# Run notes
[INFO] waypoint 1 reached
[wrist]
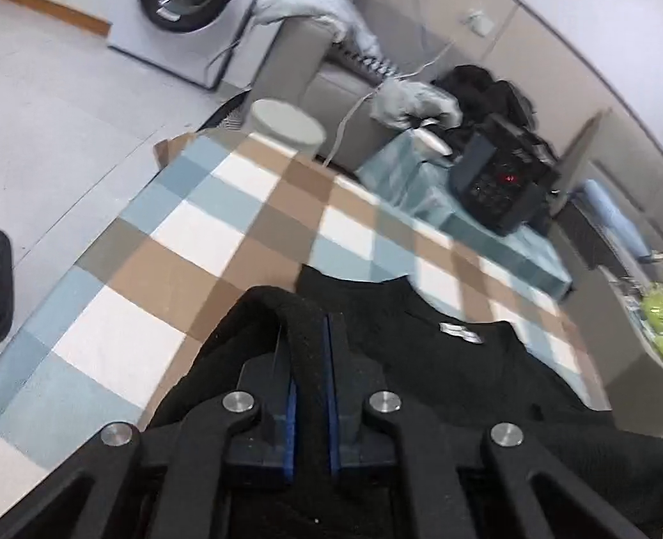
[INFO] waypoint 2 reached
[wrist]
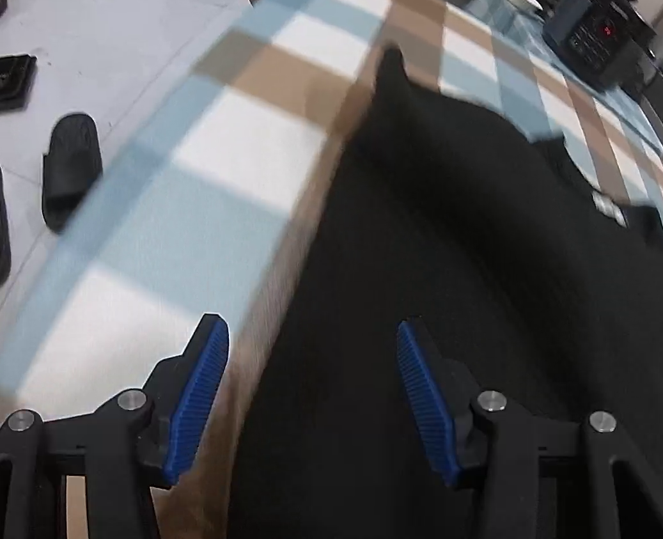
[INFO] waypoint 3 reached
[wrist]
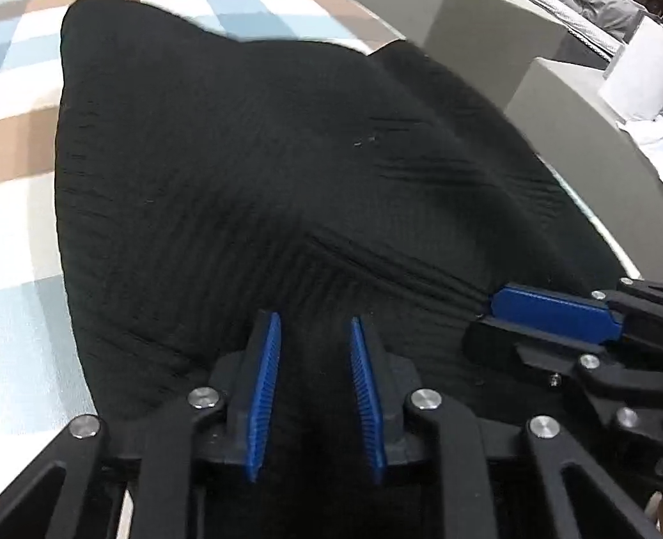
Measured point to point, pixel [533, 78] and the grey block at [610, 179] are 146 mm apart.
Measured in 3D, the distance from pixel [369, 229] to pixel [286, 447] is 102 mm.
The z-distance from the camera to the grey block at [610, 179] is 335 mm.
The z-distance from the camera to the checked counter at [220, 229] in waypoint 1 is 384 mm.
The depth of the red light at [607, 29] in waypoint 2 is 675 mm.
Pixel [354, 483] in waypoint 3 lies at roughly 126 mm from the camera.
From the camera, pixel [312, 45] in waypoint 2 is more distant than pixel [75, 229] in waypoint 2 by 128 mm.
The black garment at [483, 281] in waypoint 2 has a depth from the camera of 205 mm.
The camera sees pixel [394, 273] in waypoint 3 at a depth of 175 mm.
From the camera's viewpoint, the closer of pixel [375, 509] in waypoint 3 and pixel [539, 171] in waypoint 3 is pixel [375, 509] in waypoint 3.
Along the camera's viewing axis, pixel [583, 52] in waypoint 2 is 752 mm out.
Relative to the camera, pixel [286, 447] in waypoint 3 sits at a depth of 124 mm.
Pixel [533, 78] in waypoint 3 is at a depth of 376 mm.
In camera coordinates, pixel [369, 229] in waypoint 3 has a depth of 181 mm.
